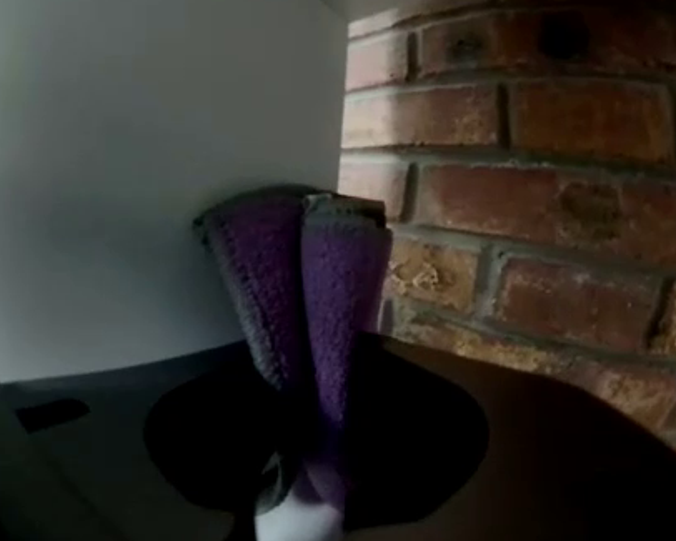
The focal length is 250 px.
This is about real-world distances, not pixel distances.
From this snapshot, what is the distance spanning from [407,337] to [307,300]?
0.15 meters

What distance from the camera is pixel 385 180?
19.9cm

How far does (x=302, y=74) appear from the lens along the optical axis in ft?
0.28

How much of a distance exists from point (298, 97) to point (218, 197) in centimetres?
5.4

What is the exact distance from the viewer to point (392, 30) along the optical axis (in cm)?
15.5

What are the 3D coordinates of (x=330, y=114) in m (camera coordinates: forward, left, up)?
(0.104, 0.003, 0.074)

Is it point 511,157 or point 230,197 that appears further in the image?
point 511,157

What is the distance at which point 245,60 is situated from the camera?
2.55 inches

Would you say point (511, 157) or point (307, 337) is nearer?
point (307, 337)

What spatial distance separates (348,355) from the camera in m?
0.09

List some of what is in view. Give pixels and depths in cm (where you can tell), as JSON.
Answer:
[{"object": "brick wall", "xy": [568, 205]}, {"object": "white side panel", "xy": [85, 155]}, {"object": "purple cloth", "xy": [305, 262], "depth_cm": 8.7}]

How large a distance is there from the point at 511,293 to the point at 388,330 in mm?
105

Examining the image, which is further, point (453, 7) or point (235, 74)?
point (453, 7)

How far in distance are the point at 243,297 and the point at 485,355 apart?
7.20 inches

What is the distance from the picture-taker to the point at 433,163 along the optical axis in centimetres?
17.2

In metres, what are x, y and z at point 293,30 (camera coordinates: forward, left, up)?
(0.073, 0.017, 0.098)

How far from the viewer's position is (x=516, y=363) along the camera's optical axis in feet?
0.55

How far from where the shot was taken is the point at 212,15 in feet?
0.16
